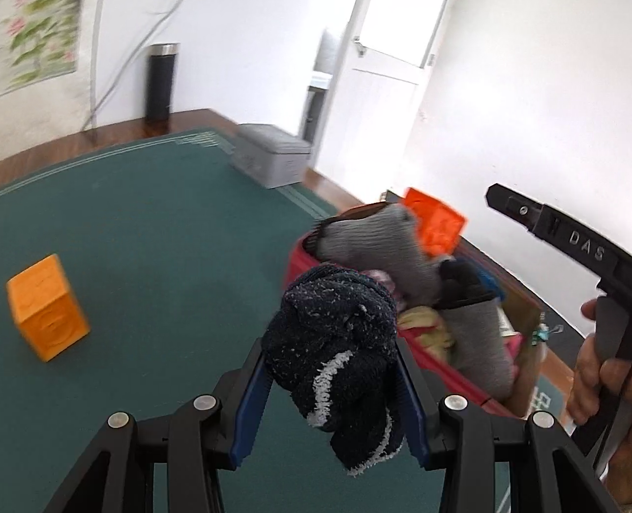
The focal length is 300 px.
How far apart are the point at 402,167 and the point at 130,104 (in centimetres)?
148.4

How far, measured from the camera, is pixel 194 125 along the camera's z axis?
0.602 m

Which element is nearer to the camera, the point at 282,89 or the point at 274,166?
the point at 274,166

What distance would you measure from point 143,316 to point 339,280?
0.690 feet

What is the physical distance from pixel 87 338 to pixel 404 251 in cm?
27.9

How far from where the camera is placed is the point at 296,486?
0.160 metres

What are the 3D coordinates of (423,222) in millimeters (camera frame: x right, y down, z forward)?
(104, -33, 281)

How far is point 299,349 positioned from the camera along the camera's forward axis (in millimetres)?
90

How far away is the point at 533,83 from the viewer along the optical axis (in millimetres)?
995

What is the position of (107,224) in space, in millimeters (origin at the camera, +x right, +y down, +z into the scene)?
(-256, -41, 305)

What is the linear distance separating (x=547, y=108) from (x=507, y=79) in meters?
0.245

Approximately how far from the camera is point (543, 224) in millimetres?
130

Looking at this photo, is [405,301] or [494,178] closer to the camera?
[405,301]

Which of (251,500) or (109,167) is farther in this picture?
(109,167)

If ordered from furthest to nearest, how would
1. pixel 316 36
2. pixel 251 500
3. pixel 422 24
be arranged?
pixel 422 24, pixel 316 36, pixel 251 500

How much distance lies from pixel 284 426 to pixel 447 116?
1.643m

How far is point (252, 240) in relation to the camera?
0.344 m

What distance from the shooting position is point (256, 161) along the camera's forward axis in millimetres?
433

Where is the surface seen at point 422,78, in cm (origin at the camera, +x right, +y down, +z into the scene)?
(53.6, -92.8, 130.1)

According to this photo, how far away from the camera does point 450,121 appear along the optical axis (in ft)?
4.540

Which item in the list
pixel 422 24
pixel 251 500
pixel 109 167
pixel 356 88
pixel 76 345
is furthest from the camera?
pixel 422 24

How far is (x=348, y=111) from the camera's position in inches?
39.44

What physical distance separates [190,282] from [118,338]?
0.091m
